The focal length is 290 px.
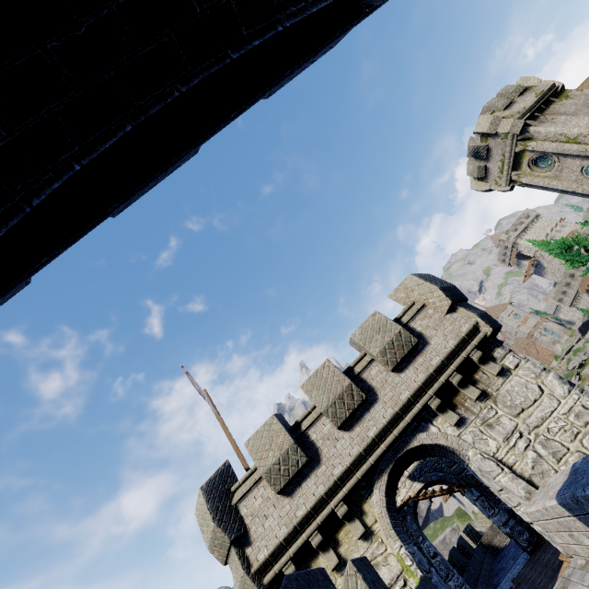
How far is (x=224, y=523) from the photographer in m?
8.58

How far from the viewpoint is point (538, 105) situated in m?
25.6

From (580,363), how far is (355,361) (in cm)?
8159

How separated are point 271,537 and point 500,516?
10.7 meters

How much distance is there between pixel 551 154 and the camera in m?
25.0

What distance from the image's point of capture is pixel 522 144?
25.9m

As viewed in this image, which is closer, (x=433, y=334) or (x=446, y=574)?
(x=433, y=334)

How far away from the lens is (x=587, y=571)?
539cm

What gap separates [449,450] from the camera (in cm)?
861

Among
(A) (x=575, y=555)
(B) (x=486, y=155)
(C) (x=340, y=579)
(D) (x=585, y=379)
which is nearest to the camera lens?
(A) (x=575, y=555)

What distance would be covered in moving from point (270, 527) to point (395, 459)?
13.3 feet

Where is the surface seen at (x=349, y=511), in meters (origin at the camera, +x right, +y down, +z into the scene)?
(1.50, 5.92, 8.05)

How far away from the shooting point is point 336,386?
9.54 metres

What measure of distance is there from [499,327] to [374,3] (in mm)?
10037

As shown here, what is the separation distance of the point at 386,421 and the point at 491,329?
4.38 meters

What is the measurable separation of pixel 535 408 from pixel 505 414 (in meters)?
0.75

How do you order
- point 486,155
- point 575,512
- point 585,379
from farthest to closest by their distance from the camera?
1. point 585,379
2. point 486,155
3. point 575,512

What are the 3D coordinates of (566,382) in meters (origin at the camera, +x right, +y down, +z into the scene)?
(7.52, 2.43, 8.15)

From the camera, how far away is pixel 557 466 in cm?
721

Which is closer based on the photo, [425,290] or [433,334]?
[433,334]

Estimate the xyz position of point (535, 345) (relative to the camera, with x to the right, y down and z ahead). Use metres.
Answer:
(65.27, 13.85, 79.88)

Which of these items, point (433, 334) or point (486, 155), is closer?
point (433, 334)

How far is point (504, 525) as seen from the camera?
1234 centimetres
